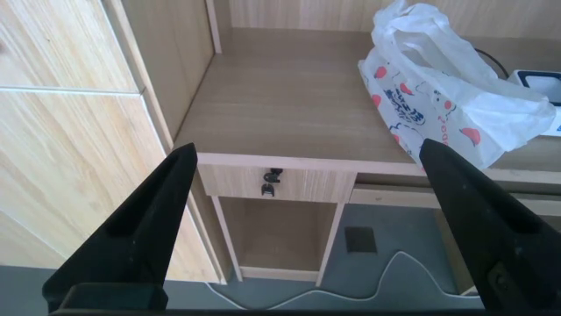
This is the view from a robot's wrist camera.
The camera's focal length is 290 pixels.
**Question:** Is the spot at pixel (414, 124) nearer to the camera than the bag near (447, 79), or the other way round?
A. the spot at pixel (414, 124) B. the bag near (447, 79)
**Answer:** B

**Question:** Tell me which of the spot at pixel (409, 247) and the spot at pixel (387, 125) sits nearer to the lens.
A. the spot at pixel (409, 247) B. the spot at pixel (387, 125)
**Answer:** B

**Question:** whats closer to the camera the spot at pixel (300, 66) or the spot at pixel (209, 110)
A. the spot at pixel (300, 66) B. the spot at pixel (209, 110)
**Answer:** B

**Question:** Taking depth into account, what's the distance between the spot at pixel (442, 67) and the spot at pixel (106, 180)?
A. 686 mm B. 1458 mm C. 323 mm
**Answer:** A

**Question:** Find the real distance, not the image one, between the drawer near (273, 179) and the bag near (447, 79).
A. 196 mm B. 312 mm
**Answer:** B

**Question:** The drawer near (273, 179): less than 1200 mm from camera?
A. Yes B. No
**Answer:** A

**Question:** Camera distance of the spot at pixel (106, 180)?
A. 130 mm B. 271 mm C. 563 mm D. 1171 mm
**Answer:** C

